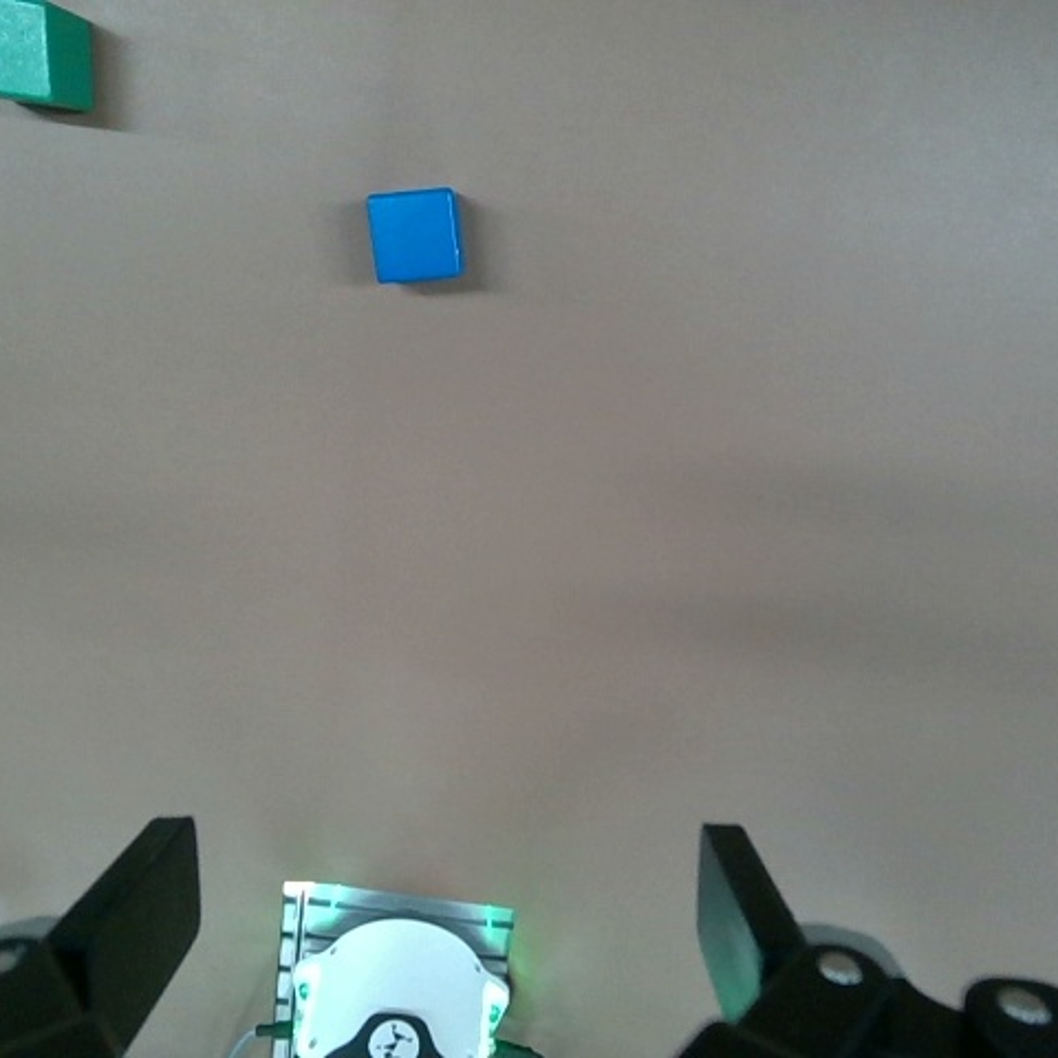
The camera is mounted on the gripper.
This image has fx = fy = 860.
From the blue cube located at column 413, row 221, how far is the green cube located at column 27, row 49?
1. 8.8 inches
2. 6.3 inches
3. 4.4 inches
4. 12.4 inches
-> 1
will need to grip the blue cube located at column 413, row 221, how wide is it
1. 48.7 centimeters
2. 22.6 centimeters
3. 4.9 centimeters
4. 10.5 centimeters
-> 3
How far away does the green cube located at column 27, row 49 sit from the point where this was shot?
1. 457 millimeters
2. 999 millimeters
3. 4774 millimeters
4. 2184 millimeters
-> 1
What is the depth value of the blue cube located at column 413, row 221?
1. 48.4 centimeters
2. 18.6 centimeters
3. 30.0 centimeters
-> 1
